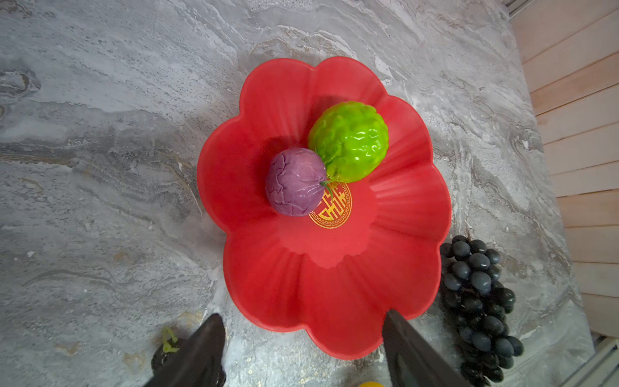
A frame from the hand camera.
Query: Is the red petalled fruit bowl near (319, 272) at most 4 cm off-axis relative to the gripper? Write 1 for yes and 0 for no.
Result: 0
Query: State whether the fingertips appear to the right or left of the bumpy green ball in the image.
Result: left
Query: If the robot picked up the wrinkled purple round fruit near (297, 172), which way would it have to carry it in the image to reach the red petalled fruit bowl near (319, 272), down or up?
Result: down
Query: camera frame: the location of the wrinkled purple round fruit near (297, 172) relative to the bumpy green ball near (349, 133), as left/right, up/down, forward/back distances? Report lengths in cm.
Result: 4.4 cm left, 3.3 cm down, 1.0 cm back
